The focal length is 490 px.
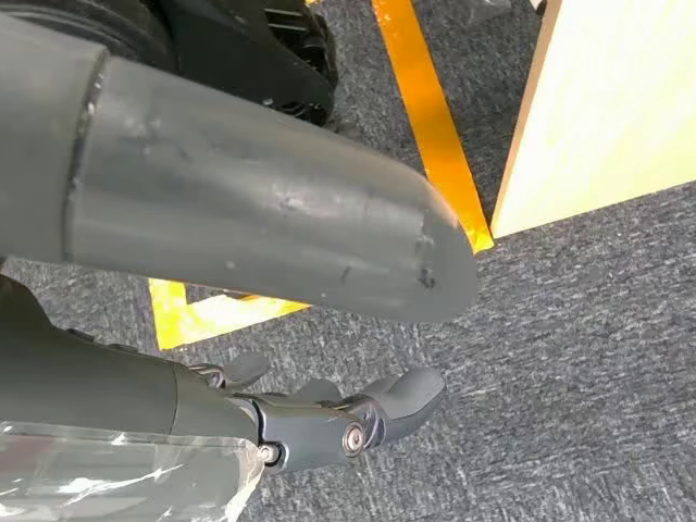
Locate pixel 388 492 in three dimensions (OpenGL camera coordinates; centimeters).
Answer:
(5.7, -32.9, -69.6)

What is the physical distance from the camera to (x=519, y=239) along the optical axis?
0.75 metres

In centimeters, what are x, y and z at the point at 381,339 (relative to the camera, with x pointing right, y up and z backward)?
(5.0, -12.1, -75.2)

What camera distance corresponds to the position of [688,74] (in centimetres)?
41.7

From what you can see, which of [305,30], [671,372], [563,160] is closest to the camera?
[305,30]

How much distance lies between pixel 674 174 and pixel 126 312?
0.88 meters

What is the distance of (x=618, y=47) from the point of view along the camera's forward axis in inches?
13.93

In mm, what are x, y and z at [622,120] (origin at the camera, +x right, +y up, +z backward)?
(257, 132, -467)

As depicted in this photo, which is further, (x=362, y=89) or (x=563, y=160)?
(x=362, y=89)

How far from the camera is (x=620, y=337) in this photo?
2.256 ft

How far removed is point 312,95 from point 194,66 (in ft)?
0.32

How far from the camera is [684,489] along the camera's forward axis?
63.7 centimetres

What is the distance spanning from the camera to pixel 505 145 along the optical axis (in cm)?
79.5

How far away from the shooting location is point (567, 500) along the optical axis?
0.65 metres

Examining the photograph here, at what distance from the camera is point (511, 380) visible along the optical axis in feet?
2.30

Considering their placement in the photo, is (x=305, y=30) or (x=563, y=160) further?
(x=563, y=160)

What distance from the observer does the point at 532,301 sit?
72.0 centimetres

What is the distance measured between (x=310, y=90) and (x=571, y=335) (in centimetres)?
53.5

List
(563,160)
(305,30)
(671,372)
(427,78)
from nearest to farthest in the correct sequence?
(305,30) < (563,160) < (671,372) < (427,78)

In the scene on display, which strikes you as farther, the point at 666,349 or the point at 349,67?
the point at 349,67

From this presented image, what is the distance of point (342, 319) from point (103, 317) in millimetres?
442

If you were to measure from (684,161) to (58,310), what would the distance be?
1.02 metres

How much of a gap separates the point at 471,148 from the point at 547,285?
251 mm
